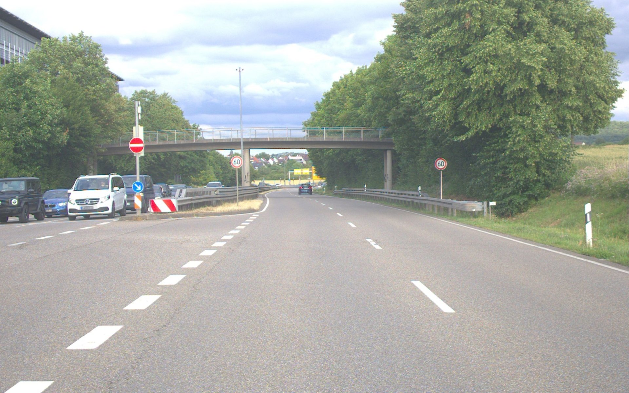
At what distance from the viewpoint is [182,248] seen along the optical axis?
24810mm

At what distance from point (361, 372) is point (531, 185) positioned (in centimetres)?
3980

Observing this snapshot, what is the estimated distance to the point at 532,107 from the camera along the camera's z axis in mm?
46585

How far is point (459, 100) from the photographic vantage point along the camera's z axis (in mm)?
47495

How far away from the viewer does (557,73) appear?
152 feet

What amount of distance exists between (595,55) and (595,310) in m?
34.2

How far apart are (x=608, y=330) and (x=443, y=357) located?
8.73ft

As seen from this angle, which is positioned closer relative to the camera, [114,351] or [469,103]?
[114,351]

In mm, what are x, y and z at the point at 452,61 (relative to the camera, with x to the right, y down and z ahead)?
(5954, -5538, 47628)

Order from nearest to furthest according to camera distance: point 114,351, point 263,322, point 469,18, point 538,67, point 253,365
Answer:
point 253,365
point 114,351
point 263,322
point 538,67
point 469,18

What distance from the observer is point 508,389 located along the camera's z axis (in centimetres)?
825

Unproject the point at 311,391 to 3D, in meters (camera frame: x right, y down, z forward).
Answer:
(-0.01, 1.41, 7.97)

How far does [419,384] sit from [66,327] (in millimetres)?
4516

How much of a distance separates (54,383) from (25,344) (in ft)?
6.71

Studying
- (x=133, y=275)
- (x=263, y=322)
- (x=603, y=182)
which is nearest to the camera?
(x=263, y=322)

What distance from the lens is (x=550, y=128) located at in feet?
149

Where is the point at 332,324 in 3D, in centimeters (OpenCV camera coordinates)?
(21, 137, 1181)

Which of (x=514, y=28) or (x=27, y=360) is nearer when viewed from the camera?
(x=27, y=360)

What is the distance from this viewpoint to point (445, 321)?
12.2 m

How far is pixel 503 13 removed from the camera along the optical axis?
46774mm

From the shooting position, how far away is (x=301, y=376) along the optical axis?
859cm

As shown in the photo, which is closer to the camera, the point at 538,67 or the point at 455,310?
the point at 455,310

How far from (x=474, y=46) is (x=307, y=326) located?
123ft
